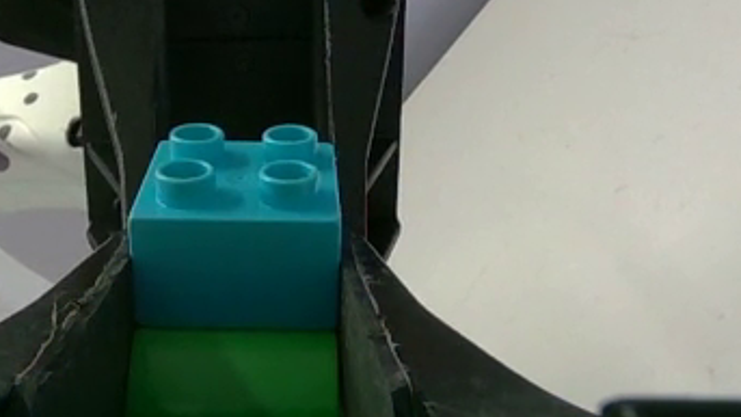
Query: I need the distance between the fingertips and the green brick. Report lengths in m. Format: JSON
Result: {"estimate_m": 0.036}
